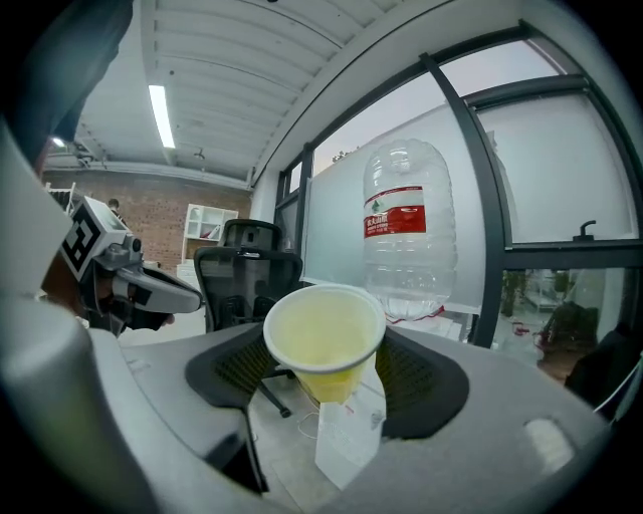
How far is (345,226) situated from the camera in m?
1.201

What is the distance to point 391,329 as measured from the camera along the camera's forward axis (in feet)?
0.239

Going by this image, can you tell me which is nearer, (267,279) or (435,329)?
(435,329)

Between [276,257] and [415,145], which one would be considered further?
[276,257]

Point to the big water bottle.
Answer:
(408,226)

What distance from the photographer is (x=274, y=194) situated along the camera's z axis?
2.387 metres

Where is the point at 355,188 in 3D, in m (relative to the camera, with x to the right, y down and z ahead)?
(0.262, -0.522, 1.128)

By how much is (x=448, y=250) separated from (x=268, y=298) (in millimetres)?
718

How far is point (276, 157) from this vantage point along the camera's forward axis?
202.6 cm

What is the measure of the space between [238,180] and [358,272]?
9.678 feet

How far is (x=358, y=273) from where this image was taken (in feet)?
3.488

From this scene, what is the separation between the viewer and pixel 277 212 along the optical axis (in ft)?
7.758

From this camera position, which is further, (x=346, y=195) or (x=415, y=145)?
(x=346, y=195)

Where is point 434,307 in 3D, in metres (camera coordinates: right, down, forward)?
(0.253, 0.120, 0.285)

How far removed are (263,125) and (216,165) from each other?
4.706 ft

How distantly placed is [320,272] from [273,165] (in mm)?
1995

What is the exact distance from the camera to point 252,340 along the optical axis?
0.067 m

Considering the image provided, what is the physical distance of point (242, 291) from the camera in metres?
0.643

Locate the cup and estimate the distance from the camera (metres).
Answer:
(325, 339), 0.109 metres
